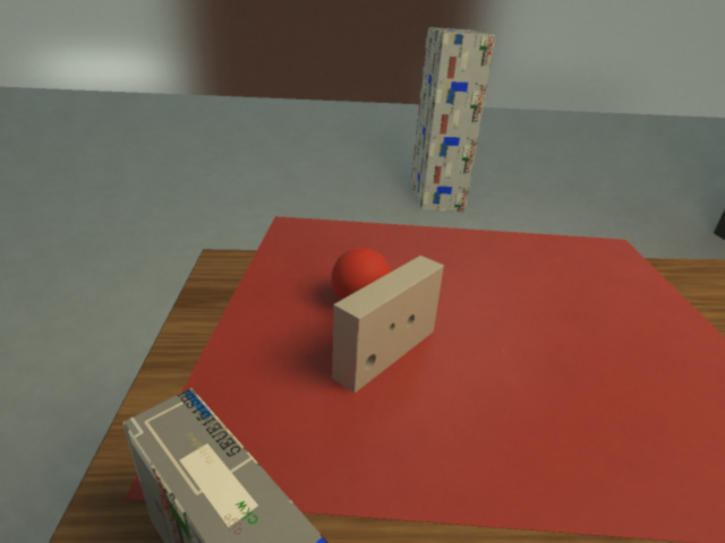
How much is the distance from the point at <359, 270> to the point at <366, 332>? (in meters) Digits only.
0.09
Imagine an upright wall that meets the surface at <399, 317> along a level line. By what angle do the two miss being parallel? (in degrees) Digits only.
1
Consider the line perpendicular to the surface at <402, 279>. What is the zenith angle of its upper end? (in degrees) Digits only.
0
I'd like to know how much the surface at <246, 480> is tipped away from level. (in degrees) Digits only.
0
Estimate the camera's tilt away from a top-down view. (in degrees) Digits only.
60
